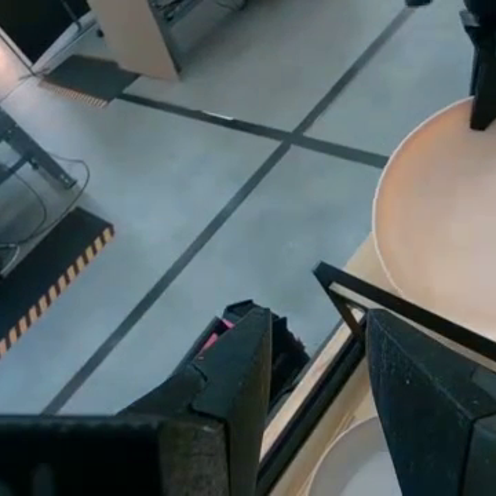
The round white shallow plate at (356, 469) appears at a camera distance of 41.8 cm.
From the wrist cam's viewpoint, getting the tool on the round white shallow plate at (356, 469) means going down.
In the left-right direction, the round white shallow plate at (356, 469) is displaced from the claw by 5.7 cm right.
